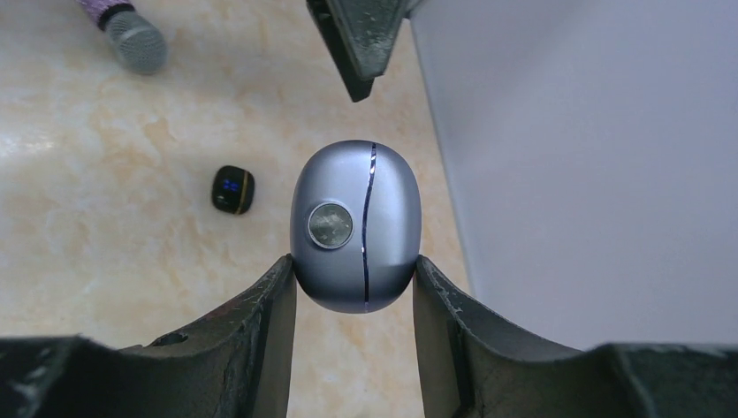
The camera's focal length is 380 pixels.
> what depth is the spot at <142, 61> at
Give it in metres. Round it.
~0.38 metres
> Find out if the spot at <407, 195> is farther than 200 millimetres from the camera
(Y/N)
N
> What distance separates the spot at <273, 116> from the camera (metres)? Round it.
~0.50 metres
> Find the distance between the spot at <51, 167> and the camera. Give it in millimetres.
~333 millimetres
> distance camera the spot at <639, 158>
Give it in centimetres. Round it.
~49 centimetres
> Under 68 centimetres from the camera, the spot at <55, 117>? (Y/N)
Y
